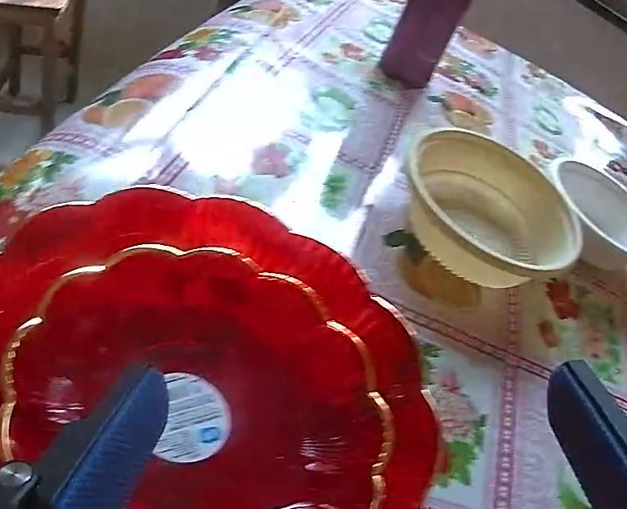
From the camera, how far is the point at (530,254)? 366 mm
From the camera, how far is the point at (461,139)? 378 mm
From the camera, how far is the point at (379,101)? 468 mm
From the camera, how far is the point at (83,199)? 268 mm
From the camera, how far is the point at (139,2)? 1457 mm
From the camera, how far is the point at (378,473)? 195 mm
